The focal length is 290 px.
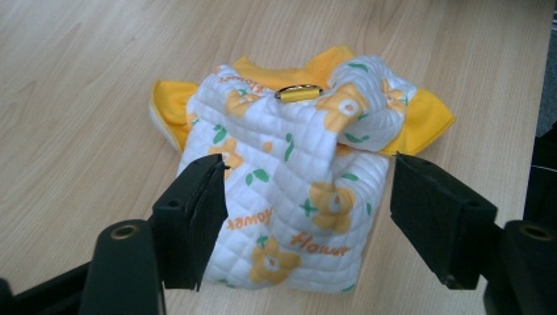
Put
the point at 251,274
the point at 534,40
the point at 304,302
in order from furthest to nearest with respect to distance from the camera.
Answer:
the point at 534,40, the point at 304,302, the point at 251,274

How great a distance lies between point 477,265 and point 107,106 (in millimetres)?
273

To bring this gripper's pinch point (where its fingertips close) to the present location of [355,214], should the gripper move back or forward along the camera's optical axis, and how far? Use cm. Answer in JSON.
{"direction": "forward", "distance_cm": 2.4}

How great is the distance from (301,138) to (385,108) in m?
0.061

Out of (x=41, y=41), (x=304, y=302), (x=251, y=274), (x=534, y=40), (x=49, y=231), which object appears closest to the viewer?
(x=251, y=274)

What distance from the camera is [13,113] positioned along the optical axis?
24.8cm

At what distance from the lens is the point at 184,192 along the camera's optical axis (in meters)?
0.076

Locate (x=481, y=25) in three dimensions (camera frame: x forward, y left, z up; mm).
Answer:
(244, -175, 114)

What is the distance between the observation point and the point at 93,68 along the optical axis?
0.849 feet

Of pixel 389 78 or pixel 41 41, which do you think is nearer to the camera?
pixel 389 78

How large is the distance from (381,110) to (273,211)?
7.8 centimetres

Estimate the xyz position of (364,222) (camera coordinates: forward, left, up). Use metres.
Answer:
(0.143, -0.043, -0.033)

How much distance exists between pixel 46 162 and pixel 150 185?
94mm

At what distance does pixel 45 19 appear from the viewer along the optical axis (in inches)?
11.15

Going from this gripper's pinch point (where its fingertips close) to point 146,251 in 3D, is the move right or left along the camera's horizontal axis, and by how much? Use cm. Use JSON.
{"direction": "left", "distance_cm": 3.7}

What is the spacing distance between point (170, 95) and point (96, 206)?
0.102 m

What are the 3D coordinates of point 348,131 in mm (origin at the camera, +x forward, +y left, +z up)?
(154, -38, 14)

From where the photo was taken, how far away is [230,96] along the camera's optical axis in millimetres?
179

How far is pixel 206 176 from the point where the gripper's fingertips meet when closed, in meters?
0.041

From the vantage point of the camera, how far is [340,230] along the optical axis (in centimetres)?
13.5

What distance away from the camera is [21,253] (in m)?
0.207

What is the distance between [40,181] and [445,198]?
0.279 m

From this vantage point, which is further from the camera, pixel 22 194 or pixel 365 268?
pixel 22 194

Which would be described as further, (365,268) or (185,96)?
(185,96)

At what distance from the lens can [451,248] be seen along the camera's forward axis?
0.237 feet

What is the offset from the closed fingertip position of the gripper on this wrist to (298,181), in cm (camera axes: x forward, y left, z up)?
(1.5, 0.1, -0.3)

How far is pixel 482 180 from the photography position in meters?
0.201
